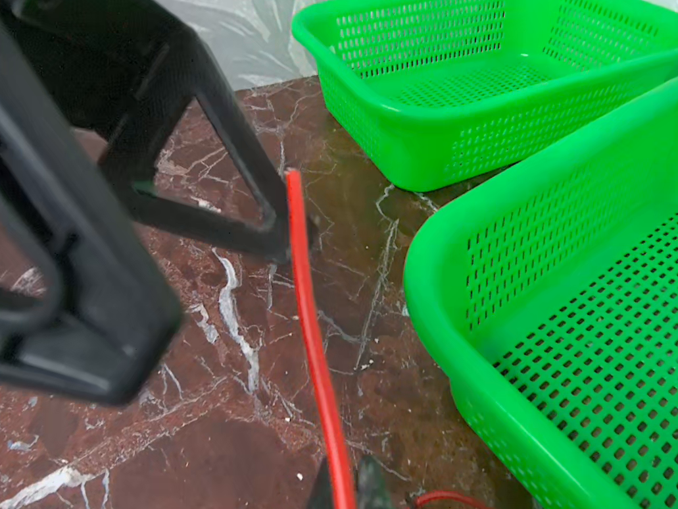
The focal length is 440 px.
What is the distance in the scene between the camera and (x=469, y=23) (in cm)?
55.8

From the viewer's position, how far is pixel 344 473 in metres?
0.08

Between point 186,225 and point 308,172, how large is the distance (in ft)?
0.95

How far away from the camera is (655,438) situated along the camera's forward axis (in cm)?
25.3

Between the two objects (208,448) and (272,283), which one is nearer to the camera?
(208,448)

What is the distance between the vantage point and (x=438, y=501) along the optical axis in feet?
0.78

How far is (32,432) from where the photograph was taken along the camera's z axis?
0.873ft

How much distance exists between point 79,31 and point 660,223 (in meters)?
0.42

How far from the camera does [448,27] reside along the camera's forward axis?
54.7 cm

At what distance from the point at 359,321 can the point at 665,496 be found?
186 mm

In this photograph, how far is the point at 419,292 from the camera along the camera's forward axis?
204 mm

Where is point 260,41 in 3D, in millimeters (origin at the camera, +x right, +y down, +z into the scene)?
(-107, -273, 590)

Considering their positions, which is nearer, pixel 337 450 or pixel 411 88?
pixel 337 450

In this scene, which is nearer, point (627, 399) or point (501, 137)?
point (627, 399)

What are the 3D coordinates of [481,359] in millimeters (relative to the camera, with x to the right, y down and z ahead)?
(57, 38, 180)

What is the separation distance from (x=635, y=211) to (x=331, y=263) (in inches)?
9.95

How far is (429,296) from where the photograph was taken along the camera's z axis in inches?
7.98
